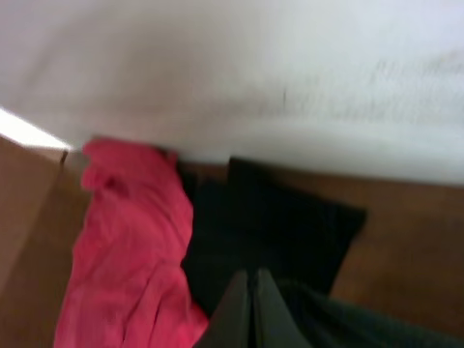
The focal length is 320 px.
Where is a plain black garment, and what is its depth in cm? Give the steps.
Location: (267, 226)
Edge pixels: (194, 224), (332, 282)
Size in the image = √((332 − 194)² + (282 − 224)²) = 150 px
True size ≈ 16.1 cm
Distance = focal length × true size / size in the image = 320 × 16.1 / 150 = 34.3 cm
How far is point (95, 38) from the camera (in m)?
0.220
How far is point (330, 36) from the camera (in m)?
0.170
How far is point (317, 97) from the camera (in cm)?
22.5
